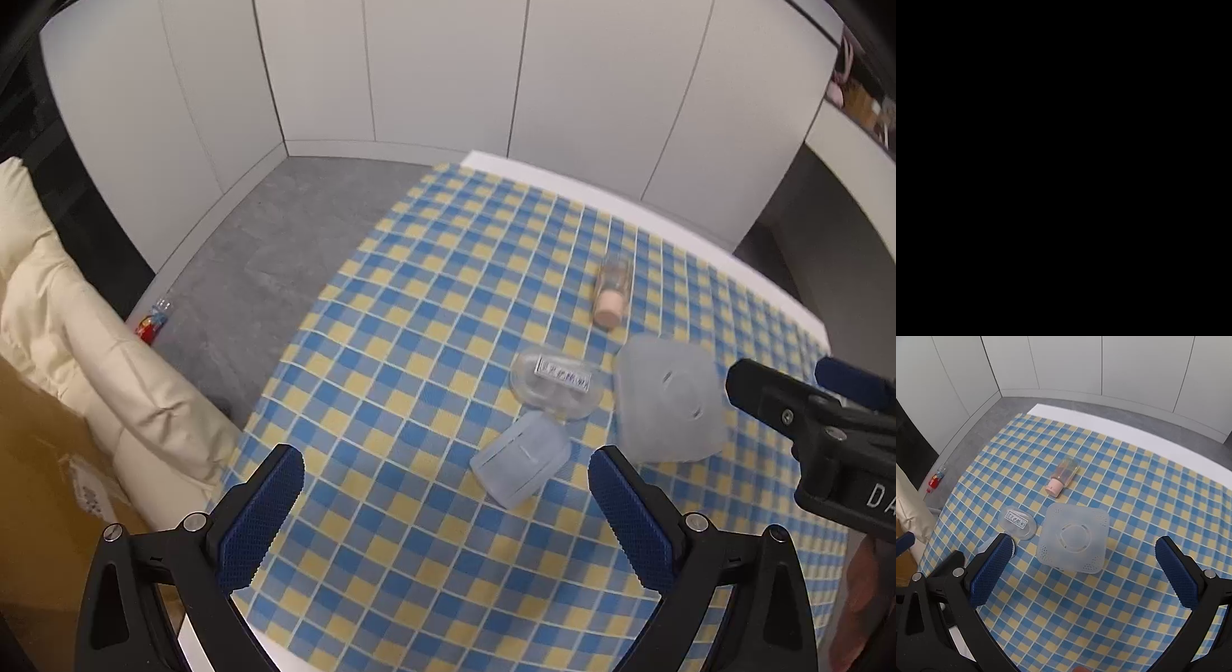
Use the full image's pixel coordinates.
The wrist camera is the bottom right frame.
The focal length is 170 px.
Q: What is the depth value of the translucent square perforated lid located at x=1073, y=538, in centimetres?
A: About 19.0 cm.
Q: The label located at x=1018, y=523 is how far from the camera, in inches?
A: About 8.4 in.
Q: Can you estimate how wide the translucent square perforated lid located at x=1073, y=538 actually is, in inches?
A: About 3.1 in.
